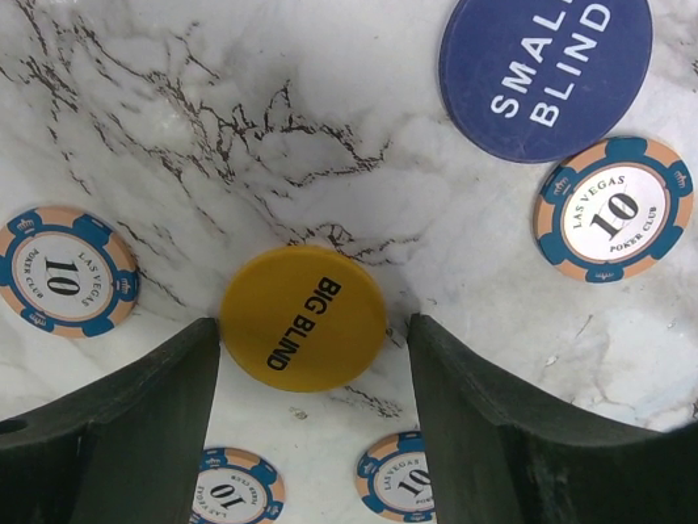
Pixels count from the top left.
From where this photo was taken, how far away is the point at 66,332? Use mm. Digits only. Answer: 150
Does the yellow big blind disc @ 305,318 lie beyond 280mm of the camera? Return a boolean. Answer: false
Report the depth value at the blue small blind disc @ 547,51. Use mm. Digits only. Answer: 118
Give the depth of the point at 294,384 relative to the camera. Use mm. Digits only. Answer: 151
what depth is the point at 623,466 at
Use mm. Digits only. Answer: 45
